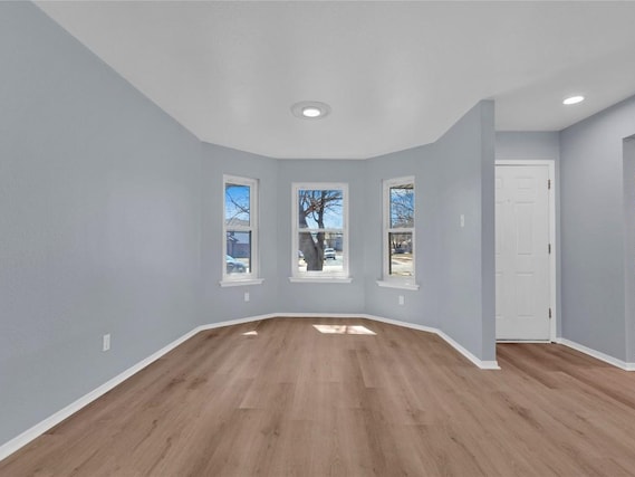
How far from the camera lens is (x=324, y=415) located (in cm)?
192

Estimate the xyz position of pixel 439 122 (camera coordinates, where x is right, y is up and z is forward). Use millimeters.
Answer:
(1349, 1285, 3192)

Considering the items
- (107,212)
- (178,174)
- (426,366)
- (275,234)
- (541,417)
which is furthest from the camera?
(275,234)

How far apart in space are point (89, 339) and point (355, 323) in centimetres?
305

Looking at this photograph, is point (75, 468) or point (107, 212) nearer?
point (75, 468)

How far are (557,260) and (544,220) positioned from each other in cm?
49

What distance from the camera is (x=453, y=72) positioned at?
2220 mm

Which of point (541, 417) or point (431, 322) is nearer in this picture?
point (541, 417)

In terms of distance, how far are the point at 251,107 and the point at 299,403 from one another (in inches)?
103

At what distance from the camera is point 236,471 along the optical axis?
1.45m

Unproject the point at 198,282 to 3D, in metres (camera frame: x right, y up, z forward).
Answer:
(-1.53, -0.56, 3.74)

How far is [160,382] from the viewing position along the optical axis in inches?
93.7

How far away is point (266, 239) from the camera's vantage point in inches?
176

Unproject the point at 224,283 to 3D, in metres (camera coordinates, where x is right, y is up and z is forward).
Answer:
(-1.28, -0.62, 4.03)

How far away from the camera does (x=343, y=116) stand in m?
3.02

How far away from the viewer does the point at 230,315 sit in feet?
13.4

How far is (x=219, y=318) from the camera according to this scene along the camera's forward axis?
399cm

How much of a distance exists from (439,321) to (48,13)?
4.39 m

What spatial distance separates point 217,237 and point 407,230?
106 inches

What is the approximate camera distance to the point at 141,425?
71.9 inches

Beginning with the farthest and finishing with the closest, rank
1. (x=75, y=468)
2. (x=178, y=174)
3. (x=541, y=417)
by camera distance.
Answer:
(x=178, y=174)
(x=541, y=417)
(x=75, y=468)

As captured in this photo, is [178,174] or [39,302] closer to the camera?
[39,302]

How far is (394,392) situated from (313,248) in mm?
2732
